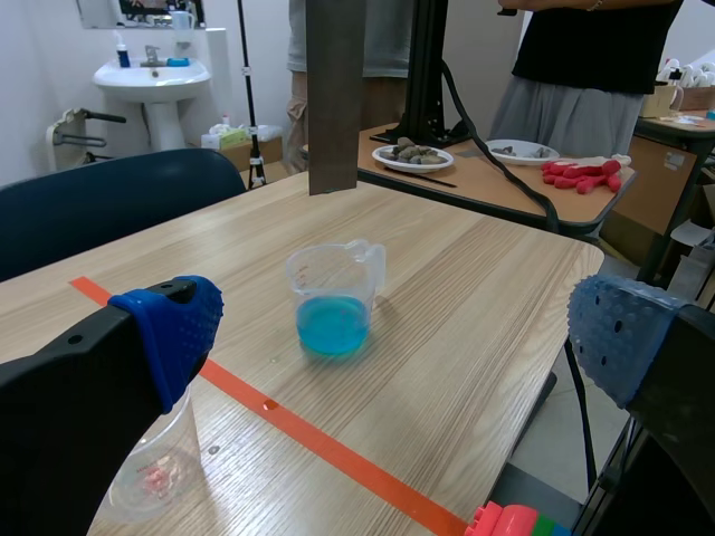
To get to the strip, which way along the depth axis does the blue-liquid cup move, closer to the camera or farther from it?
Closer.
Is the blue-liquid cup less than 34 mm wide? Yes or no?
No.
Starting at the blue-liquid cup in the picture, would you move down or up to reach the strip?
Down.
